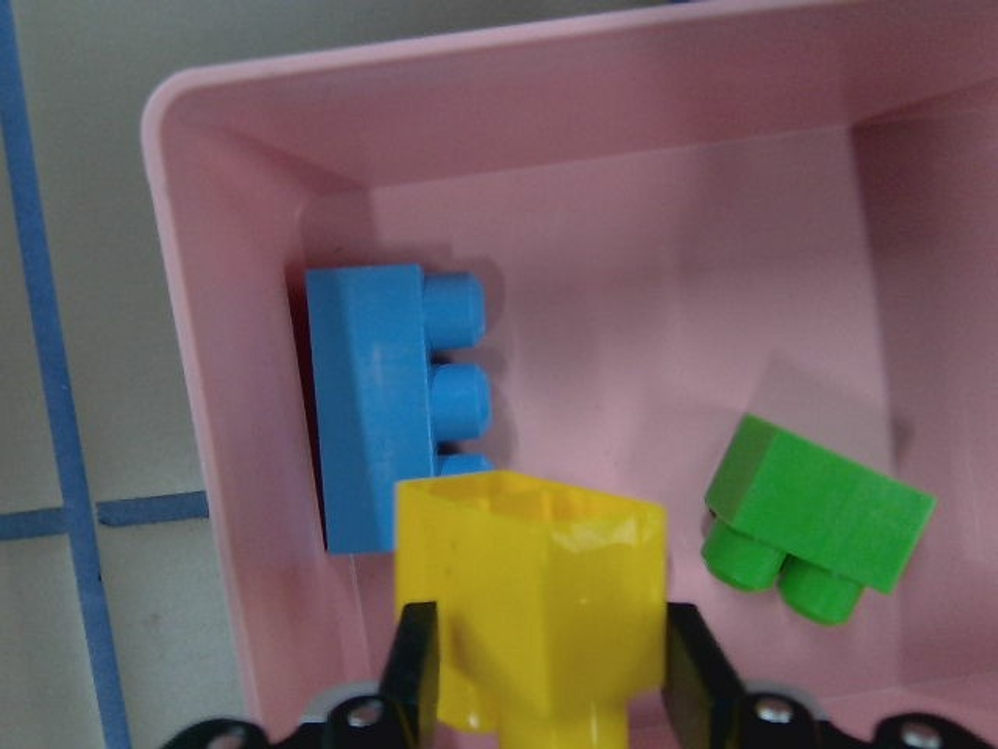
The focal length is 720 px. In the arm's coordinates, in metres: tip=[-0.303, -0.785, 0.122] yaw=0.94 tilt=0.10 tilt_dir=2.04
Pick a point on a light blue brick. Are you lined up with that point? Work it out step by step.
Light blue brick: pixel (376, 406)
Where the gripper would land: (559, 636)
Gap right in the picture ≈ -0.051 m
Gap up in the picture ≈ 0.047 m
Picture right, in the arm's axes = (cos(yaw), sin(yaw)) = (cos(0.94), sin(0.94)) = (0.590, 0.808)
Picture up, in the arm's axes = (-sin(yaw), cos(yaw)) = (-0.808, 0.590)
Move = gap right × picture right + gap up × picture up = -0.051 × (0.590, 0.808) + 0.047 × (-0.808, 0.590) = (-0.068, -0.013) m
New position = tip + move = (-0.303, -0.785) + (-0.068, -0.013) = (-0.371, -0.798) m
Distance to move = √((-0.068)² + (-0.013)²) = 0.069 m
Lined up (within 0.02 m)? 0.069 ≥ 0.02, so no
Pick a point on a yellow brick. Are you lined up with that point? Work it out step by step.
Yellow brick: pixel (530, 599)
Where the gripper would land: (559, 636)
Gap right in the picture ≈ -0.008 m
Gap up in the picture ≈ 0.018 m
Picture right, in the arm's axes = (cos(yaw), sin(yaw)) = (cos(0.94), sin(0.94)) = (0.590, 0.808)
Picture up, in the arm's axes = (-sin(yaw), cos(yaw)) = (-0.808, 0.590)
Move = gap right × picture right + gap up × picture up = -0.008 × (0.590, 0.808) + 0.018 × (-0.808, 0.590) = (-0.019, 0.004) m
New position = tip + move = (-0.303, -0.785) + (-0.019, 0.004) = (-0.322, -0.781) m
Distance to move = √((-0.019)² + 0.004²) = 0.019 m
Lined up (within 0.02 m)? 0.019 < 0.02, so yes
